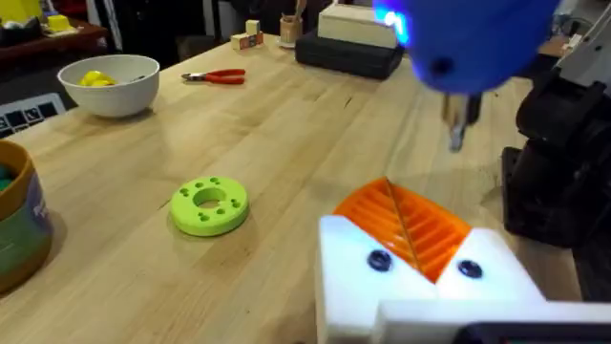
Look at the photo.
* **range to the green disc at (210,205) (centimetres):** 41.9
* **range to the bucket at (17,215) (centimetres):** 29.7
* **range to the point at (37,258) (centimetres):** 33.3
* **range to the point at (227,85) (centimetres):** 72.8
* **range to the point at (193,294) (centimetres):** 32.4
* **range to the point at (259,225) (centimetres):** 40.1
